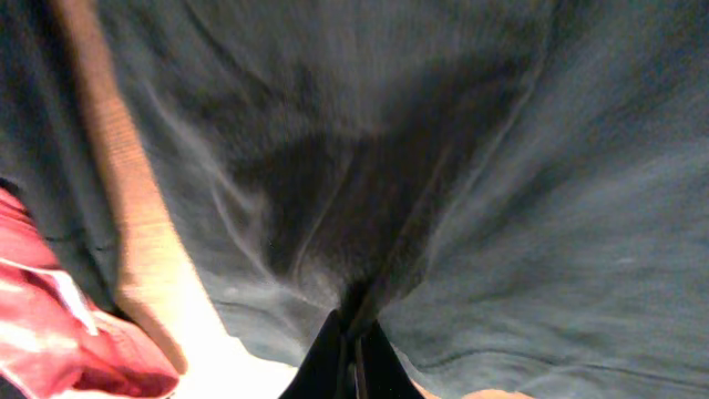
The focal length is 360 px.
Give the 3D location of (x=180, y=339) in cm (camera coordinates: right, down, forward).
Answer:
(-10.7, 8.5, 21.7)

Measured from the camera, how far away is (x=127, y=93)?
0.449 ft

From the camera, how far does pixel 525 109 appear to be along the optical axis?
9.9 centimetres

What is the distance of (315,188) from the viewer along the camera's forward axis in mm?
130

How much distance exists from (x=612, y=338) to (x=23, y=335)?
284mm

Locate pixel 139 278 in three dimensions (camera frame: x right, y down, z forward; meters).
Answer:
(-0.120, 0.044, 0.198)

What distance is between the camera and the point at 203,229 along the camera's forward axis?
158 millimetres

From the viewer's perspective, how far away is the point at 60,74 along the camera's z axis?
139 millimetres

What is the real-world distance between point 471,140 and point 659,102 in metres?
0.046

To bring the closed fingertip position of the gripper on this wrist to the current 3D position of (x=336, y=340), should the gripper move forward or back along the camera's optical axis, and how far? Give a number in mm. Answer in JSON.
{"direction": "back", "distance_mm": 21}

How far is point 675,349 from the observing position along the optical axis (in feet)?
0.394

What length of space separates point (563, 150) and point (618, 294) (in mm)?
55

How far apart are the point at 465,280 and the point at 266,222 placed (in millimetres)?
78

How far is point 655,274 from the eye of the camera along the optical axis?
0.362 feet

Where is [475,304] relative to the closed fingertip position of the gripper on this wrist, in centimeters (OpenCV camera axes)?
(4.6, 0.5, 3.9)

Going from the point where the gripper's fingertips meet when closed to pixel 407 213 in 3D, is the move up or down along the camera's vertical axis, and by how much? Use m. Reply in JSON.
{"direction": "up", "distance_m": 0.029}

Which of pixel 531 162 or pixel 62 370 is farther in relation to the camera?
pixel 62 370

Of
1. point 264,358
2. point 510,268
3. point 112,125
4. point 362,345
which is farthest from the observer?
point 264,358

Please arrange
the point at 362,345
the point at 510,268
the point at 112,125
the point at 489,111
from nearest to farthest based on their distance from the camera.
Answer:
the point at 362,345
the point at 489,111
the point at 510,268
the point at 112,125

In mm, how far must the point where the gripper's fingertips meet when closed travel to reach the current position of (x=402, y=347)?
69

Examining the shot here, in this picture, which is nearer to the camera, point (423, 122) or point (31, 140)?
point (423, 122)

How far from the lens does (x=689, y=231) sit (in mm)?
103

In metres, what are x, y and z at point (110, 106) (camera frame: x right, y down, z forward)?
(-0.100, -0.038, 0.144)

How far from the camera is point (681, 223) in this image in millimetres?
102

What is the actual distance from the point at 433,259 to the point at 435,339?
0.132ft

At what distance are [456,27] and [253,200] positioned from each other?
90 millimetres

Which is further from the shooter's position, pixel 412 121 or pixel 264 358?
pixel 264 358
